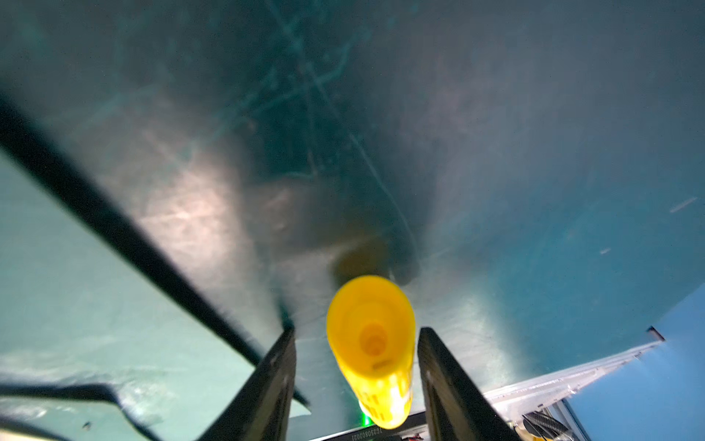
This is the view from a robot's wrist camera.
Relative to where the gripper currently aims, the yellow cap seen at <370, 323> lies 0.1 cm to the right and 2.4 cm up.
